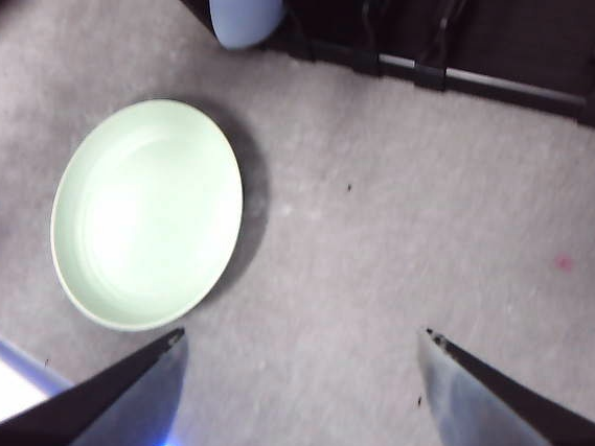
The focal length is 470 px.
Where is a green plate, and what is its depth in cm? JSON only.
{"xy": [149, 204], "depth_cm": 43.8}
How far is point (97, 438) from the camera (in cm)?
8.2
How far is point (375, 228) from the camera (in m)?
0.361
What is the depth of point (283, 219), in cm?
39.0
